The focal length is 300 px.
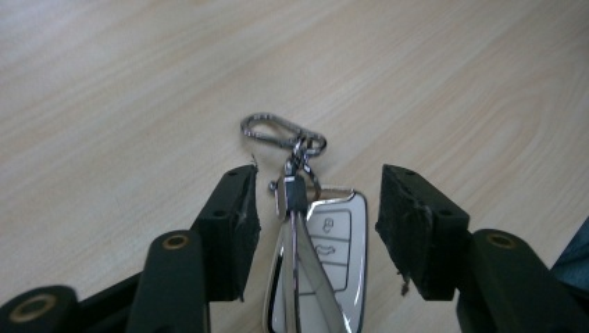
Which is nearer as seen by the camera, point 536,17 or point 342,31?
point 342,31

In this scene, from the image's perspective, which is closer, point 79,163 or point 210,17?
point 79,163

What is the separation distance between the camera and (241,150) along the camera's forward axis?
15.3 centimetres

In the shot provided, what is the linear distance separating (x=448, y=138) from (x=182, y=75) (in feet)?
0.500

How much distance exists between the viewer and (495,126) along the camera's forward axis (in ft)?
0.590

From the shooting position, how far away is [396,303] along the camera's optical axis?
0.138 m

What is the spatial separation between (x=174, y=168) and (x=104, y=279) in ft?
0.180

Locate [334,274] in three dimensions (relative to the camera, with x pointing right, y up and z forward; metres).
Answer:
(0.016, -0.043, 0.122)

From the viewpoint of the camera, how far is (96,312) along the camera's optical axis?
6.1 cm

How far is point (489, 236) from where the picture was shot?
0.067 meters

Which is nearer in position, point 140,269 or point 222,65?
point 140,269

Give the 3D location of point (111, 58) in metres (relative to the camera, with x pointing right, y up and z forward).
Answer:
(-0.098, 0.058, 0.160)

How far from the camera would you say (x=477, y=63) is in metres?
0.195

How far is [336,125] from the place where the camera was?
16.5 cm

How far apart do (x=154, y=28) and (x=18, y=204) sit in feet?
0.365

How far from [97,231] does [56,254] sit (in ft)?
0.057

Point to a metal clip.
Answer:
(278,131)

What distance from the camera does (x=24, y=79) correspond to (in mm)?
150
